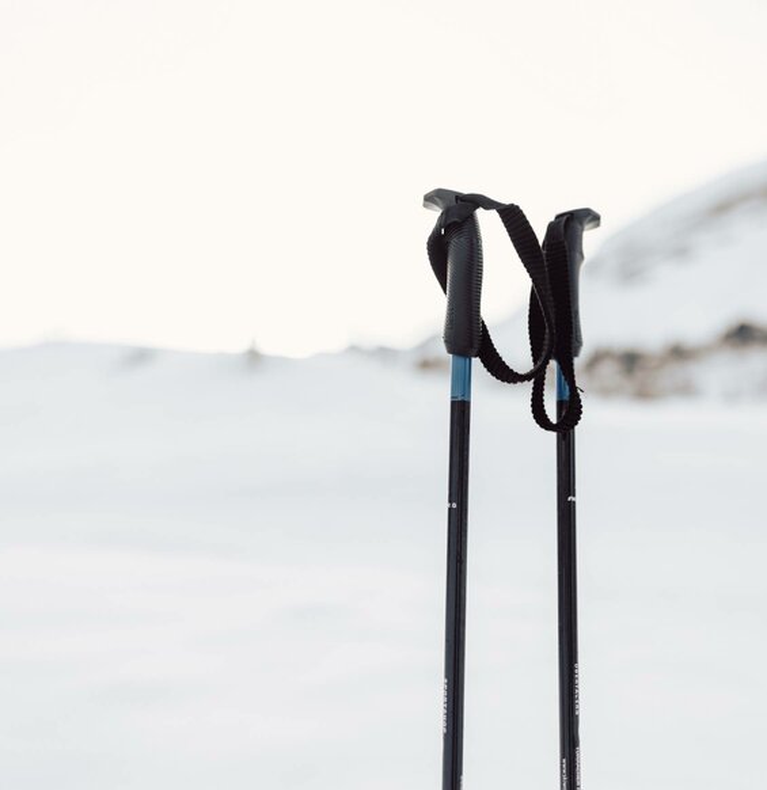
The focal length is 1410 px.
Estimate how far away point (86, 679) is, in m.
1.578
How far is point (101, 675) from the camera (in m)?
1.589
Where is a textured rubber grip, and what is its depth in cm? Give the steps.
Pixel: (577, 261)
Endpoints: (574, 356), (578, 209)
Size in pixels = sqrt((578 - 574)^2 + (356 - 209)^2) = 147 px
Actual size: about 13.2 cm
Distance from the camera = focal length * actual size / size in pixels = 1410 * 13.2 / 147 = 126.6 cm
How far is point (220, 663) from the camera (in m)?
1.619
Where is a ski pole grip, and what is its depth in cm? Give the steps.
Pixel: (460, 272)
Endpoints: (454, 192), (469, 356)
Size in pixels = sqrt((469 - 454)^2 + (356 - 192)^2) = 165 px
Actual size: about 14.3 cm
Distance from the camera = focal length * actual size / size in pixels = 1410 * 14.3 / 165 = 122.2 cm
